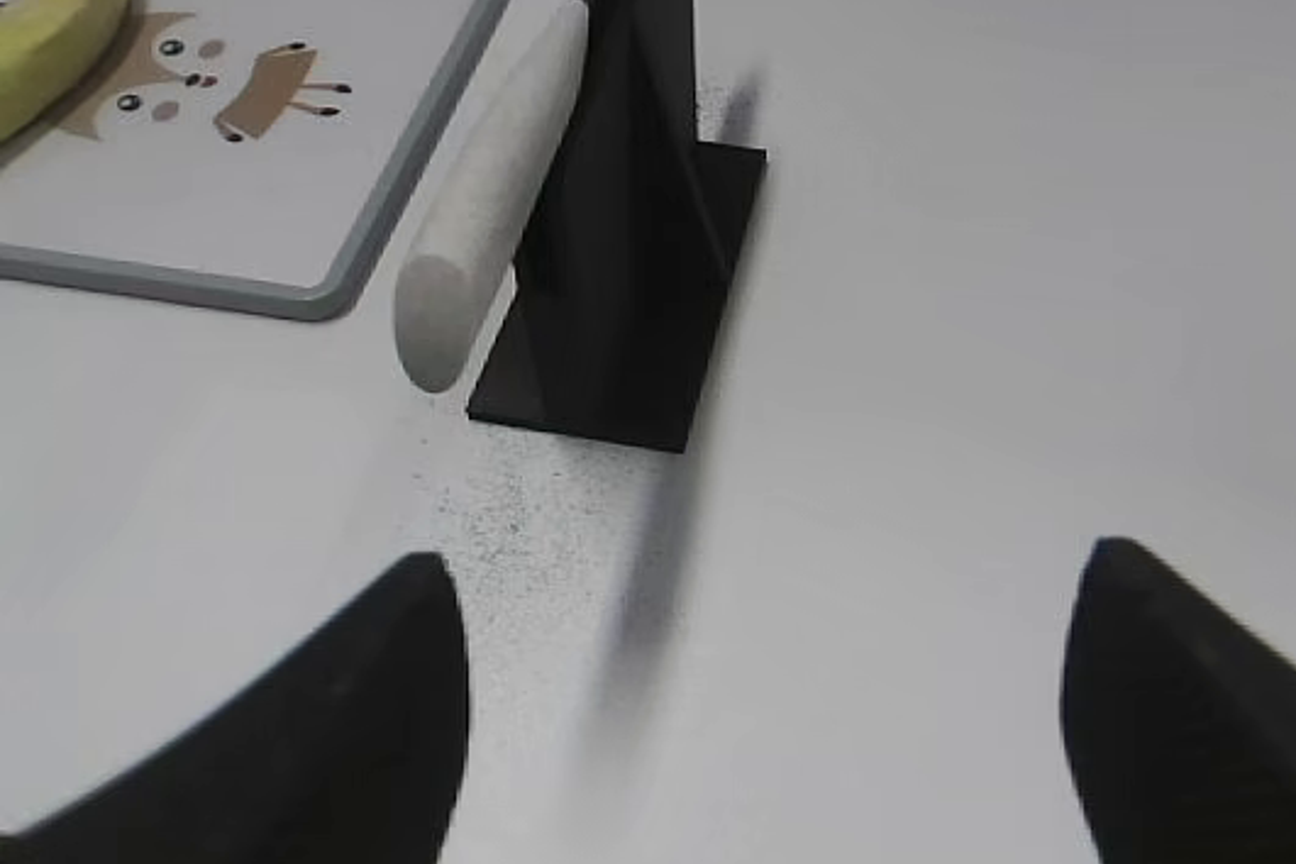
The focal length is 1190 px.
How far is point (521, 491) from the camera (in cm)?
40.6
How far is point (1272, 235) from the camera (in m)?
0.491
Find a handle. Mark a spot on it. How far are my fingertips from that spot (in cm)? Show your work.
Where the fingertips would meet: pixel (774, 643), depth ≈ 12.1 cm
Handle: pixel (452, 272), depth ≈ 26.3 cm
Ahead = object depth − fingertip depth = 26.3 − 12.1 = 14.2 cm
Right of the fingertips ≈ -7.2 cm
Down from the fingertips ≈ -5.2 cm
Distance = √(ahead² + right² + down²) = √(14.2² + (-7.2)² + (-5.2)²) = 16.7 cm
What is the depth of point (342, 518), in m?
0.397
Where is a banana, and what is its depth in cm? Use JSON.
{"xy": [57, 28], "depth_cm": 49.6}
